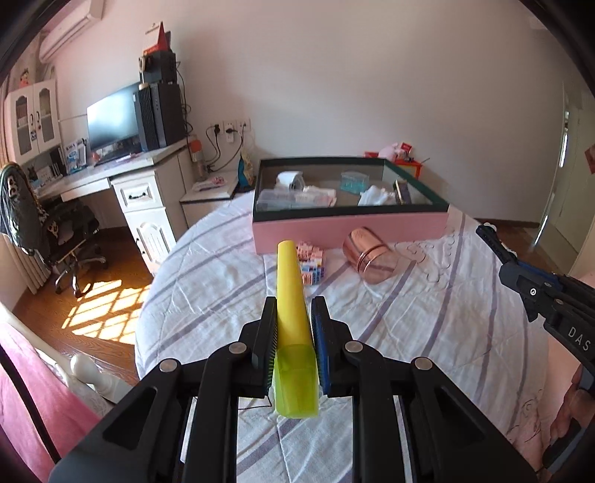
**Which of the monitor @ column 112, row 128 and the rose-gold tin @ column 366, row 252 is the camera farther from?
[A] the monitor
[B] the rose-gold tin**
A

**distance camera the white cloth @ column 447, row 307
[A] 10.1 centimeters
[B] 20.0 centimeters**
B

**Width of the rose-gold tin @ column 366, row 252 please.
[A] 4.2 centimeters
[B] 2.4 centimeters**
A

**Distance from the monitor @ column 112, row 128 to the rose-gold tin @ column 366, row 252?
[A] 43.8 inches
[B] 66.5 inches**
B

